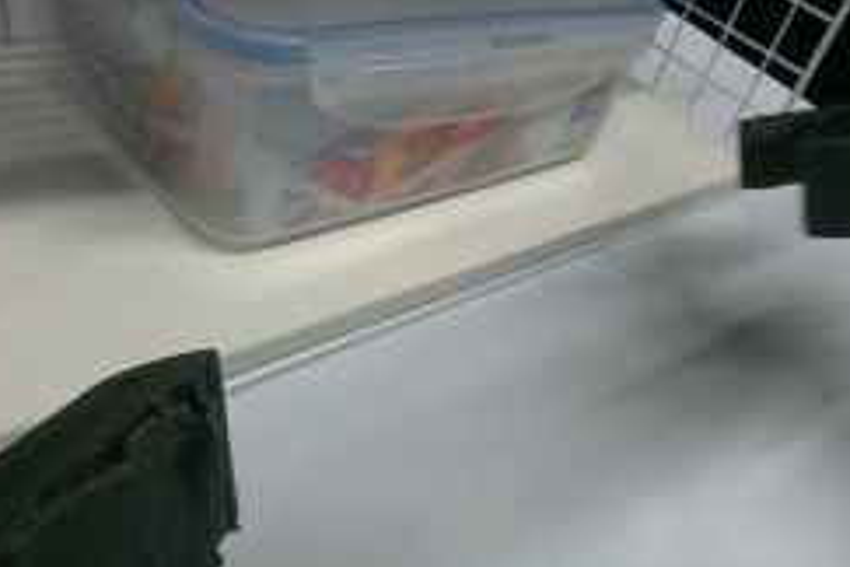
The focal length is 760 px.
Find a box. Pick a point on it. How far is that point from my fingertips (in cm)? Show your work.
Where the fingertips would meet: pixel (593, 407), depth: about 11.4 cm
Box: pixel (348, 78), depth: about 19.3 cm
Ahead = object depth - fingertip depth = 19.3 - 11.4 = 7.9 cm
Right of the fingertips: about -5.6 cm
Down from the fingertips: about -7.8 cm
Distance = sqrt(ahead^2 + right^2 + down^2) = sqrt(7.9^2 + (-5.6)^2 + (-7.8)^2) = 12.4 cm
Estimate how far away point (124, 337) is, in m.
0.186
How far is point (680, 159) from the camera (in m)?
0.366
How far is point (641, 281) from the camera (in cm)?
30.5
